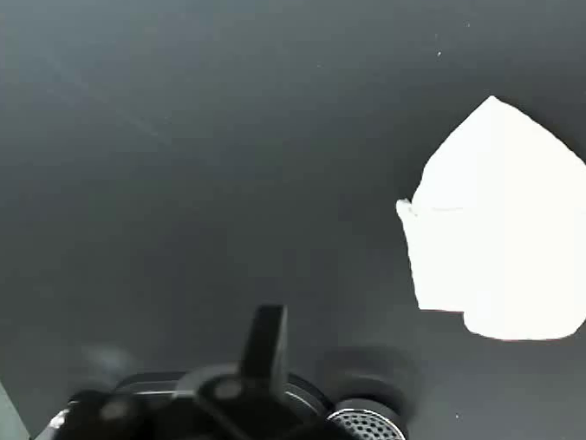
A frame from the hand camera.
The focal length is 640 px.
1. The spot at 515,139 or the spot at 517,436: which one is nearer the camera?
the spot at 515,139
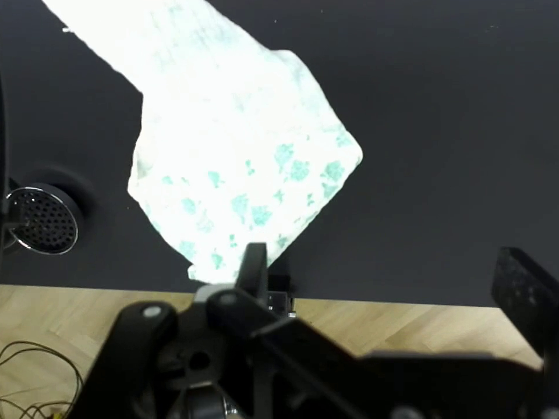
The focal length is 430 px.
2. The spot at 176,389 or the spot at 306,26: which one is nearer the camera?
the spot at 176,389
